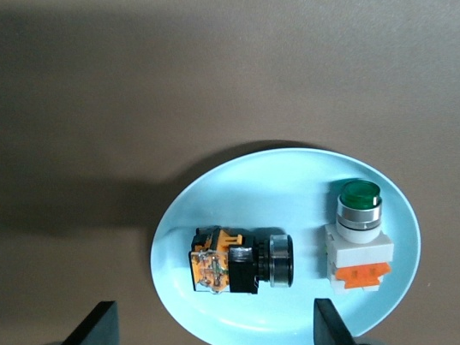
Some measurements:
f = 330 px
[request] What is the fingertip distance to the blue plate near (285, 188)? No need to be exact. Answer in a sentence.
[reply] Right now, the blue plate is 0.09 m from the gripper tips.
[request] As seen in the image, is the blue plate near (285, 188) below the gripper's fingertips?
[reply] No.
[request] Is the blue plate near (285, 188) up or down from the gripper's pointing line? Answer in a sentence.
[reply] In gripper coordinates, pointing straight at the blue plate near (285, 188) requires the gripper to move up.
